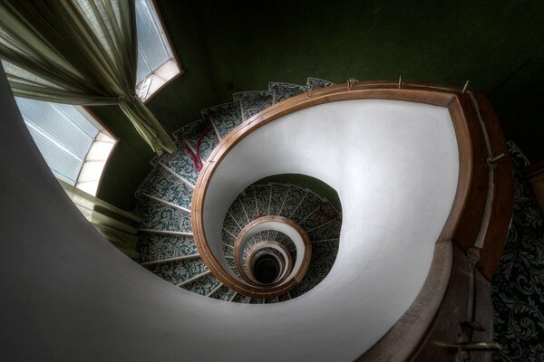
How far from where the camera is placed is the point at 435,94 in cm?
112

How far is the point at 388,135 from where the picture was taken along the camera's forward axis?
144 centimetres

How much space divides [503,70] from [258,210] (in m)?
3.62

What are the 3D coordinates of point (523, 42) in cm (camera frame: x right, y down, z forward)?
(162, -89, 161)

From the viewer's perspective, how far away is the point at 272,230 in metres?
5.21

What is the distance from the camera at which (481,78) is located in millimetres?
1879

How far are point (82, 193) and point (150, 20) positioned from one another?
5.85ft

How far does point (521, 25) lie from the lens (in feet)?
5.21

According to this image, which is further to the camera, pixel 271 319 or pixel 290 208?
pixel 290 208

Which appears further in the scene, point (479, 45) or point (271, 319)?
point (479, 45)

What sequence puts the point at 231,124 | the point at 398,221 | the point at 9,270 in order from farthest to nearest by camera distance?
the point at 231,124 > the point at 398,221 > the point at 9,270

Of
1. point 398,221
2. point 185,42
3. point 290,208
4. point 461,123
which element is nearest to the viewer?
point 461,123

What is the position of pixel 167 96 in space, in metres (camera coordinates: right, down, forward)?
(-1.24, -1.00, 2.97)

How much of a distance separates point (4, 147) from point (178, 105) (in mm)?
2718

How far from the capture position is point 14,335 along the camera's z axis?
1.65 feet

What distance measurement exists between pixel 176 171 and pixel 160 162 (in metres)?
0.24

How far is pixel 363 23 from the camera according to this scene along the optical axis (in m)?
2.26

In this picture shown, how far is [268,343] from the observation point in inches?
37.5

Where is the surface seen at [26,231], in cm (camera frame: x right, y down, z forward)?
(-62, 13, 63)

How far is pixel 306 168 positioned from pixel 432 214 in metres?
2.06

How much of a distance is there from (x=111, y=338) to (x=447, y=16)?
2720 mm

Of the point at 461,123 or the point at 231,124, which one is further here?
the point at 231,124

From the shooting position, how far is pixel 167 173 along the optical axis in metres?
3.37
